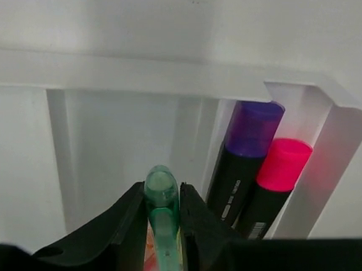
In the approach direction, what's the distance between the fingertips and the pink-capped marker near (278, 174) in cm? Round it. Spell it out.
four centimetres

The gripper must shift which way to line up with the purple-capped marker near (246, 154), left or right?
right

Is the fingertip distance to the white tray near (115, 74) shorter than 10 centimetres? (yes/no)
yes

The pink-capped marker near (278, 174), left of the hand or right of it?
right

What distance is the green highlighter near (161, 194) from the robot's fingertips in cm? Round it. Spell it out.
three centimetres

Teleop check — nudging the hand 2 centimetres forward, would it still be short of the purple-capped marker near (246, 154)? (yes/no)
yes

